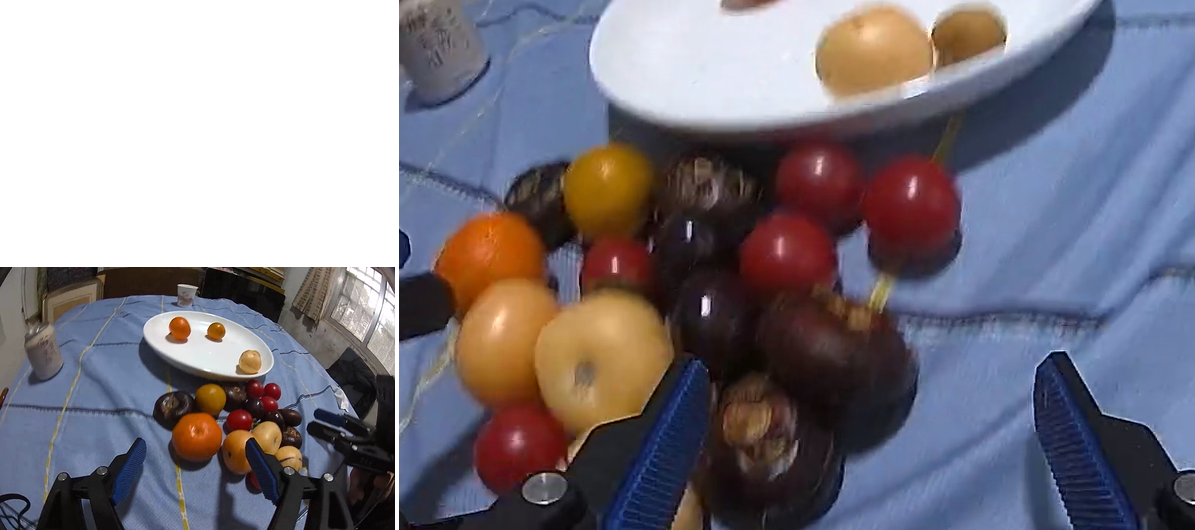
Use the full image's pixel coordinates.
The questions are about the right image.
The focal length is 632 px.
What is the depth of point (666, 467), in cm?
9.1
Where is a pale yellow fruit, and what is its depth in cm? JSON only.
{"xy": [874, 51], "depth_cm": 22.3}
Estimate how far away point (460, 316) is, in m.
0.18
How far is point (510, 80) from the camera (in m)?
0.34
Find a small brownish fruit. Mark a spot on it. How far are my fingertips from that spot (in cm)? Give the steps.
Where the fingertips would meet: pixel (880, 378), depth ≈ 12.9 cm
Small brownish fruit: pixel (969, 33), depth ≈ 22.8 cm
Forward = object depth − fingertip depth = 22.8 − 12.9 = 9.9 cm
Right of the fingertips ≈ 3.4 cm
Down from the fingertips ≈ -10.1 cm
Distance = √(forward² + right² + down²) = √(9.9² + 3.4² + (-10.1)²) = 14.5 cm
